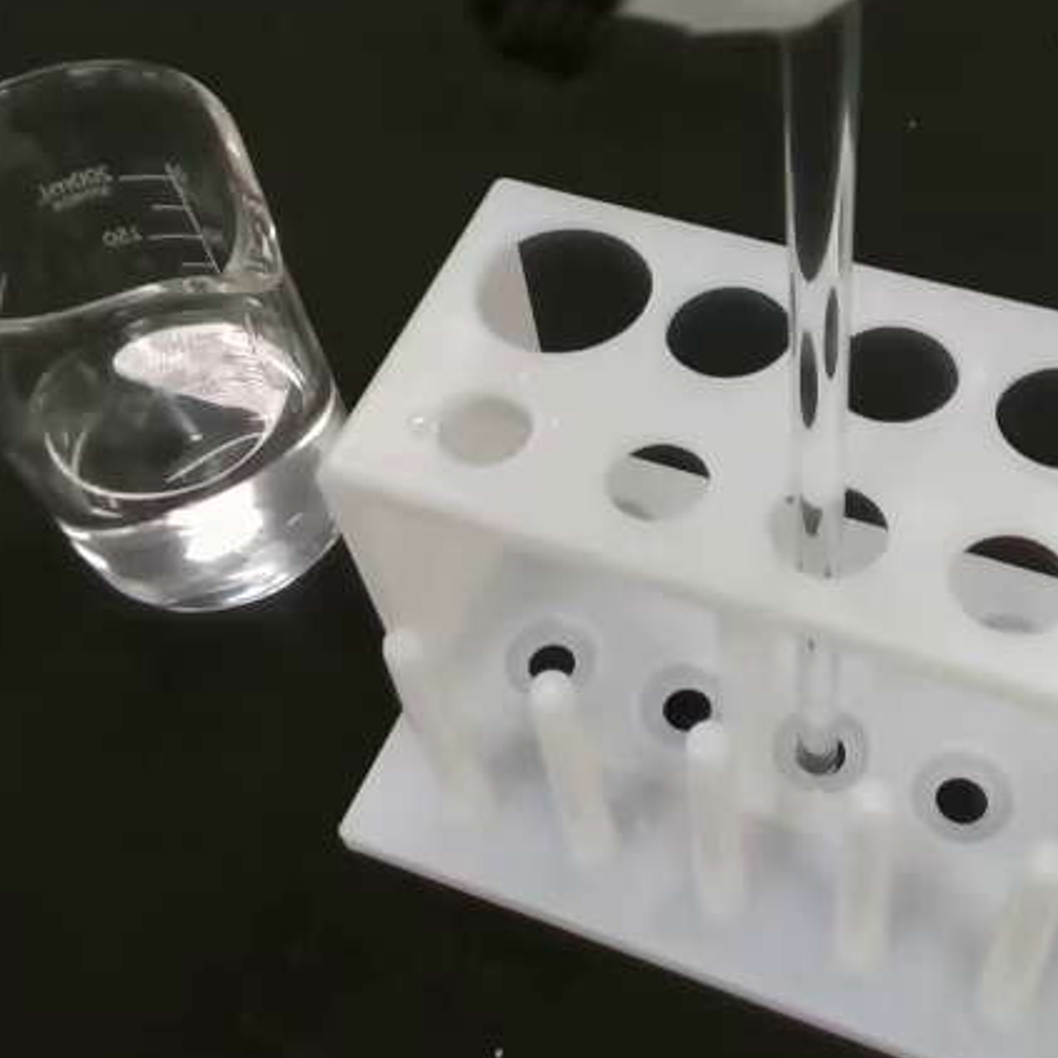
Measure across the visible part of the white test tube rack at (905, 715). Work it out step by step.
Actual span ≈ 13.2 cm
Edge pixels: (831, 1030), (1004, 304)
Span in the image = sqrt((1004 - 831)^2 + (1030 - 304)^2) = 746 px
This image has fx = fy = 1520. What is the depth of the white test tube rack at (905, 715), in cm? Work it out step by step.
Distance from the camera = focal length * actual span / span in the image = 1520 * 13.2 / 746 = 26.9 cm
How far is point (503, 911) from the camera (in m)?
0.294
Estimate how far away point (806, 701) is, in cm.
28.1
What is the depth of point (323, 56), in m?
0.436
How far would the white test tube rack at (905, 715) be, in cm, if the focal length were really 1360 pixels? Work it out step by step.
Distance from the camera = focal length * actual span / span in the image = 1360 * 13.2 / 746 = 24.1 cm
